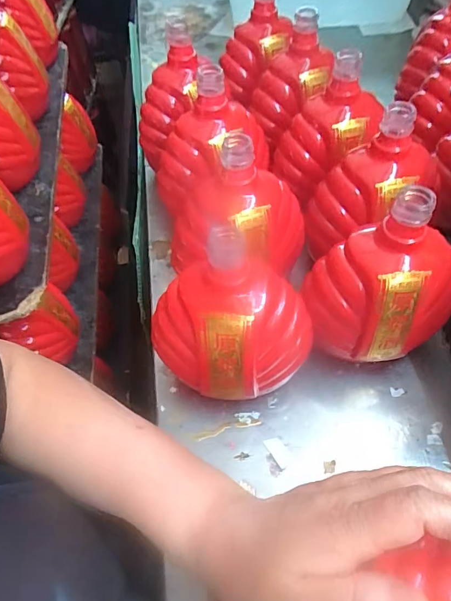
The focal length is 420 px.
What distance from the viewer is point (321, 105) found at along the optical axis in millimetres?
455

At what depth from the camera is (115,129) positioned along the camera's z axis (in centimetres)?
139.1

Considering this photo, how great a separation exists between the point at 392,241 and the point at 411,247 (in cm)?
1.4

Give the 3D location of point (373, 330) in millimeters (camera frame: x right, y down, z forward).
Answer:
(122, 27, 348)

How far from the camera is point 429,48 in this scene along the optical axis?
55.3cm

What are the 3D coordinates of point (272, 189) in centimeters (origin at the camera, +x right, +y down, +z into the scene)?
(4.2, -9.6, 39.3)

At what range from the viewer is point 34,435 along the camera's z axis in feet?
0.878

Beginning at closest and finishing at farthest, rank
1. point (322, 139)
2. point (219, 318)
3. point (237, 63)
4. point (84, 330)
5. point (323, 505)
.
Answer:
point (323, 505)
point (219, 318)
point (322, 139)
point (237, 63)
point (84, 330)

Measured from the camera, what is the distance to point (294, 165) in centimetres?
49.5

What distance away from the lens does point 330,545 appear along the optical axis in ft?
0.600

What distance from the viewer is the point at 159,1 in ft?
2.933

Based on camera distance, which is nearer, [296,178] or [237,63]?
[296,178]

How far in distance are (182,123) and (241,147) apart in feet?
0.440

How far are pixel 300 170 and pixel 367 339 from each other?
229 mm

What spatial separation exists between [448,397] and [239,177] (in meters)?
0.272

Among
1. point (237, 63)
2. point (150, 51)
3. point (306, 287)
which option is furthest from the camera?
point (150, 51)

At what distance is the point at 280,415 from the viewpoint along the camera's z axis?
38.0 centimetres

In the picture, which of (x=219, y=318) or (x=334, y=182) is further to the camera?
(x=334, y=182)

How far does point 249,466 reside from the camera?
0.348 metres

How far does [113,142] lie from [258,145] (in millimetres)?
1056

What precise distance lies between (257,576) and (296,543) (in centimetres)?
2.4

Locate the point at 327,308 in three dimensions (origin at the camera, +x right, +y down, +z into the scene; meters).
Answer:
(0.091, 0.010, 0.380)

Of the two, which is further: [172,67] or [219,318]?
[172,67]
